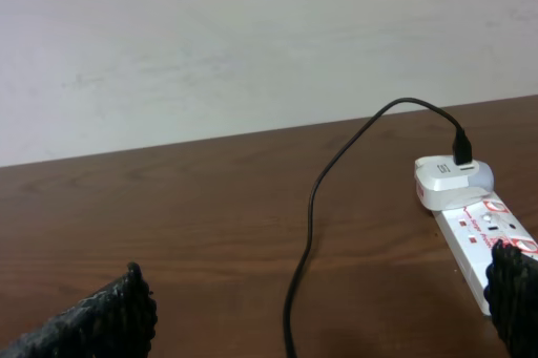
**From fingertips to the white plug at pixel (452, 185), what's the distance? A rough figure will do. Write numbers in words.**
Twenty-six centimetres

